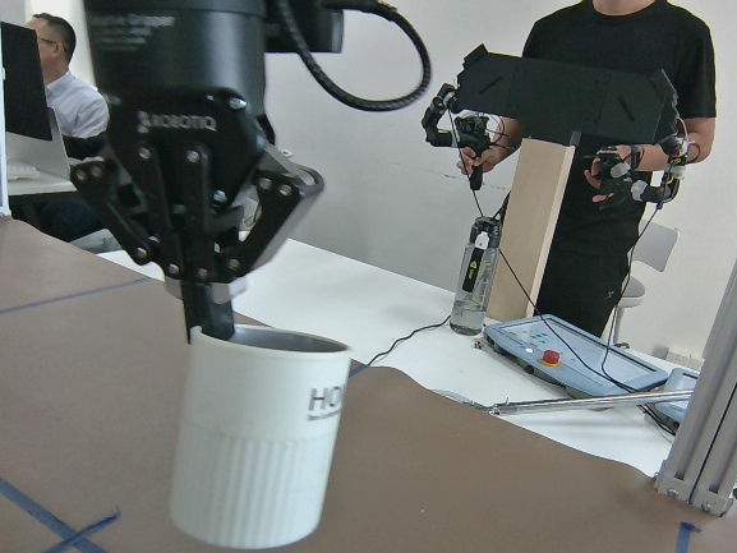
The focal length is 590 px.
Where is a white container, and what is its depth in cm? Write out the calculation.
Position in the image: (265, 388)
Opposite edges: (180, 429), (332, 447)
Size in pixels = √((332 − 180)² + (447 − 429)²) = 153 px
Actual size ≈ 7.6 cm
Distance from the camera = focal length × actual size / size in pixels = 590 × 7.6 / 153 = 29.3 cm
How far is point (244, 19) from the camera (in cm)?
26.9
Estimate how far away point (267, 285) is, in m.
1.278
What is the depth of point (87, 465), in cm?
50.4
